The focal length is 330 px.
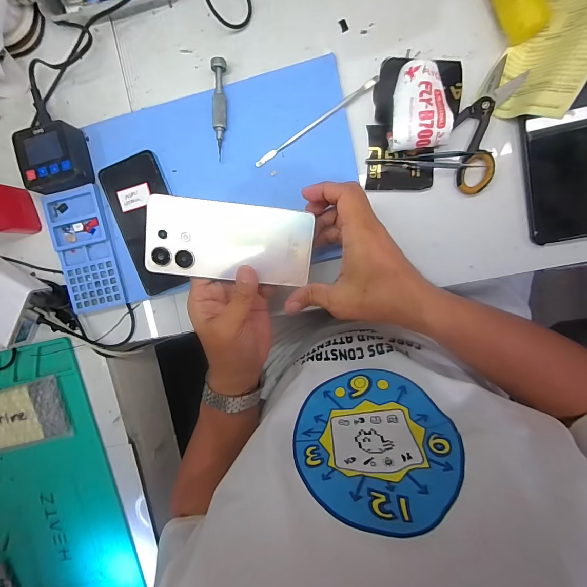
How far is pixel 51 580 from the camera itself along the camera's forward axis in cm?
49.5

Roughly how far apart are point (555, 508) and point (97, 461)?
0.514 m

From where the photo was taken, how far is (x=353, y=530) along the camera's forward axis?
224 mm

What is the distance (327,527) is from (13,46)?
0.594 metres

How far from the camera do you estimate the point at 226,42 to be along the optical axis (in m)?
0.389

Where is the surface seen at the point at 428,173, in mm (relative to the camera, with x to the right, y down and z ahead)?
(153, -136, 376)

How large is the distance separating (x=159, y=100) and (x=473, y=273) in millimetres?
430

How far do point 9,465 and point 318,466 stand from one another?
1.588 ft

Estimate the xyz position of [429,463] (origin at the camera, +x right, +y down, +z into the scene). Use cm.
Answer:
(10.9, 13.6, 26.6)

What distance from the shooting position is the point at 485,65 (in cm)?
36.2

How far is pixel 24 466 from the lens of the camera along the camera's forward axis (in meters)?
0.480

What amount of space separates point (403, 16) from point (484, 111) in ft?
0.459

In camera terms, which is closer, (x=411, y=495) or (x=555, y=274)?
(x=411, y=495)

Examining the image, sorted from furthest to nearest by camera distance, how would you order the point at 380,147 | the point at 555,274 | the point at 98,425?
the point at 555,274
the point at 98,425
the point at 380,147

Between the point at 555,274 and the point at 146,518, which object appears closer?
the point at 146,518

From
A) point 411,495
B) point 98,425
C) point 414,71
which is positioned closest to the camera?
point 411,495

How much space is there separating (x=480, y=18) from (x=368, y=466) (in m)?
0.473

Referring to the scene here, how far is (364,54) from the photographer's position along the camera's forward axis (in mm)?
374

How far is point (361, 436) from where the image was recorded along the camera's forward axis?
316 mm

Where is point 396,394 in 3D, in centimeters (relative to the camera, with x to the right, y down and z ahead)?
(10.8, 10.5, 34.6)

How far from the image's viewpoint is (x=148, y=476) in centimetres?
48.3

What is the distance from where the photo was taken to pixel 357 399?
0.353m

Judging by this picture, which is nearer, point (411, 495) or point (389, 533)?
point (389, 533)
